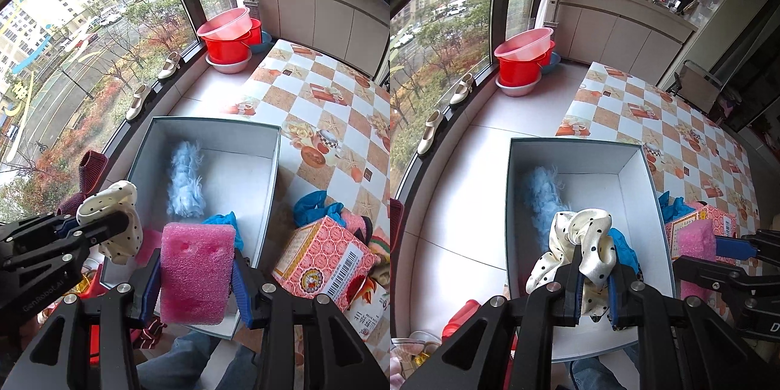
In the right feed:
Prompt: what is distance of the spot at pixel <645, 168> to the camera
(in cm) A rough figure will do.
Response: 27 centimetres

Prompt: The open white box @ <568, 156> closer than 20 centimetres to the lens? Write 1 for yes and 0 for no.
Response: 0

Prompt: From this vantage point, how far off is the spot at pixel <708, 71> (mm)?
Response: 1011 millimetres

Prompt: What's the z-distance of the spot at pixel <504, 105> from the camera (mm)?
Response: 1060 millimetres

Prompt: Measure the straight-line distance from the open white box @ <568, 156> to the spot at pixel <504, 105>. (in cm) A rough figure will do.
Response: 108 centimetres

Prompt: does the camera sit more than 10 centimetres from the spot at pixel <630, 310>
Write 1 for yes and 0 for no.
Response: 0

